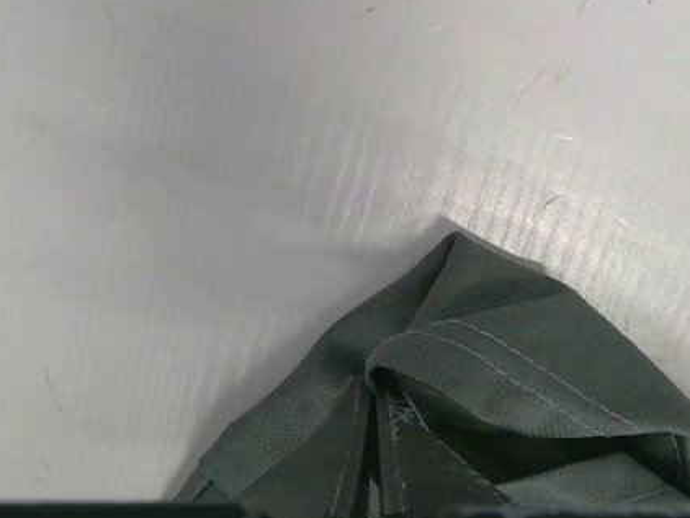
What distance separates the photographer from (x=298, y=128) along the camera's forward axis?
0.159 meters

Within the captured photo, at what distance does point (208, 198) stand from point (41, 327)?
0.058 m

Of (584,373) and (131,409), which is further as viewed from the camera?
(131,409)

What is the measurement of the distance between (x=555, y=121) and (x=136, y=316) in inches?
4.64

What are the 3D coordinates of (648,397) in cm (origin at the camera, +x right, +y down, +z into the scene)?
(7.6, 3.5, 15.5)

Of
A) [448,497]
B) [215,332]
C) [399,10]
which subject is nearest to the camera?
[448,497]

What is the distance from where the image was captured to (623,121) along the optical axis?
0.515 ft

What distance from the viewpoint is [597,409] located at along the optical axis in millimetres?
151

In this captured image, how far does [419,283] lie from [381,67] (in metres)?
0.052

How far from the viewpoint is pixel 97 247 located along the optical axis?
16.8 cm

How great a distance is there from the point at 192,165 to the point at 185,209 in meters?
0.011

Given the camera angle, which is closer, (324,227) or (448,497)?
(448,497)

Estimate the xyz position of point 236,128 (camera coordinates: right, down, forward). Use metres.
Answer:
(-0.026, -0.031, 0.159)

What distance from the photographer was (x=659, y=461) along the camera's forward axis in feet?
0.534

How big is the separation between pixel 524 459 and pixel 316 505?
101 millimetres

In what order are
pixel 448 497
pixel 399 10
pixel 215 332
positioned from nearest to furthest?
1. pixel 448 497
2. pixel 399 10
3. pixel 215 332

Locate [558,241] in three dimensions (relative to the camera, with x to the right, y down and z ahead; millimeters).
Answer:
(55, -5, 165)

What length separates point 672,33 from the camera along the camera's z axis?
0.152 metres

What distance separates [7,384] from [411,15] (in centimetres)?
14.4

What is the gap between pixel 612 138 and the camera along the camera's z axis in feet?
0.518

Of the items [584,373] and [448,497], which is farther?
[584,373]

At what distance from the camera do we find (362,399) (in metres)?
0.124

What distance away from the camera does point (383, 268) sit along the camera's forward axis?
6.59 inches
